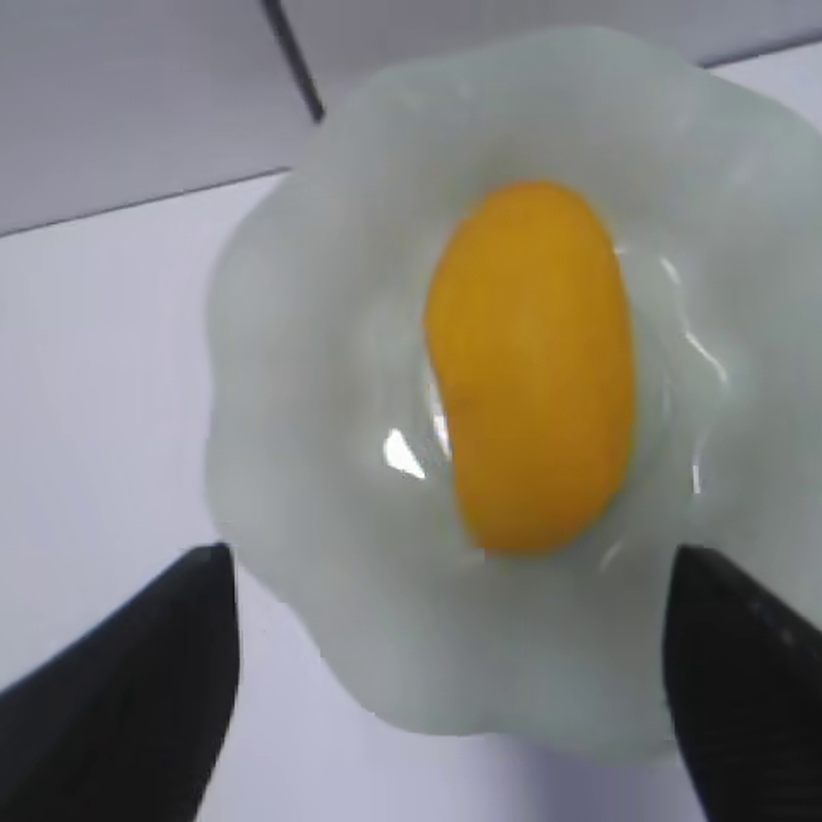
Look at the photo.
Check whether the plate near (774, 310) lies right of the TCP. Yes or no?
Yes
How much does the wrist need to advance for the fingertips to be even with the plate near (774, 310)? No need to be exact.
6 inches
